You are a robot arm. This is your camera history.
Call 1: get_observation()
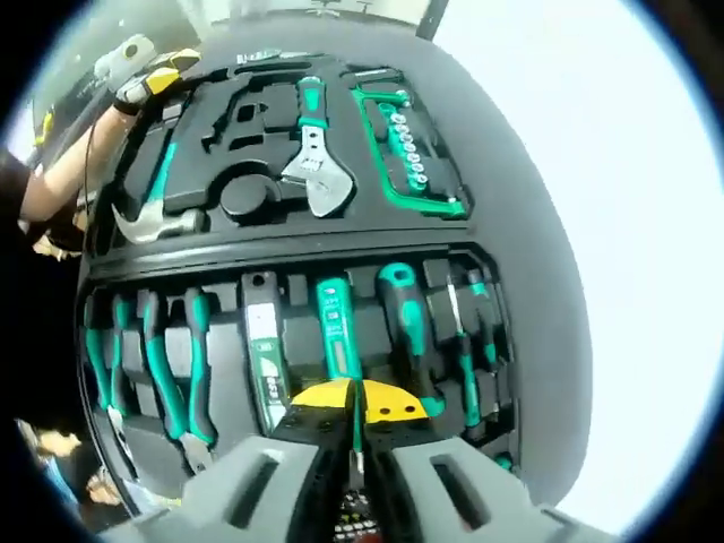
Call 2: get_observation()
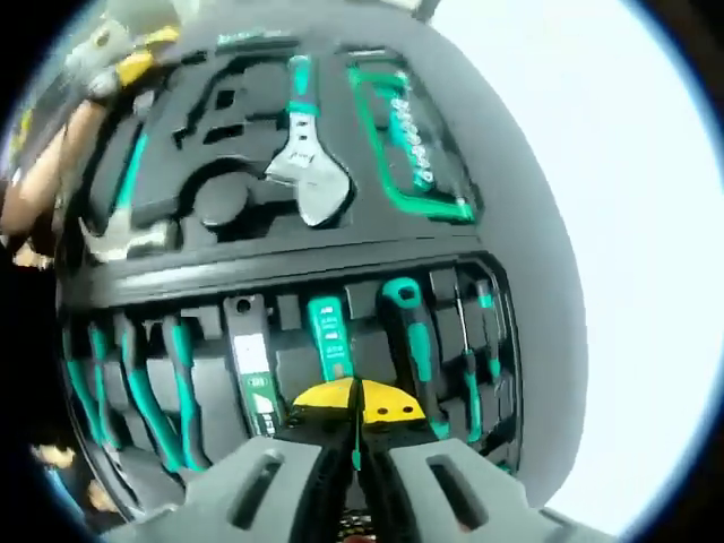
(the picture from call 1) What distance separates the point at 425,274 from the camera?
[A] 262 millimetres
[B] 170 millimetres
B
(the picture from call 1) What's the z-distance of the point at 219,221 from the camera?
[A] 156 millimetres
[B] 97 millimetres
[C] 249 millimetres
A
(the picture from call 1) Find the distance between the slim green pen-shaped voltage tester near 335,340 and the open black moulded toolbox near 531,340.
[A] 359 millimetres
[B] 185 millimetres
B
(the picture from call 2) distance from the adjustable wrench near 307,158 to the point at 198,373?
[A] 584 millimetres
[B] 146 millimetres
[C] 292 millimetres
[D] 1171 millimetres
B
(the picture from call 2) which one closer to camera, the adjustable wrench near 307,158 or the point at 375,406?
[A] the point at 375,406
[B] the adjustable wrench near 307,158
A
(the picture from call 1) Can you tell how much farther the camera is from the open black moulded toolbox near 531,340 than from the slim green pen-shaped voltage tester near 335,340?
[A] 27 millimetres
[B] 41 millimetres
B
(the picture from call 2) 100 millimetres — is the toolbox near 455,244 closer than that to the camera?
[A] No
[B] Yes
A
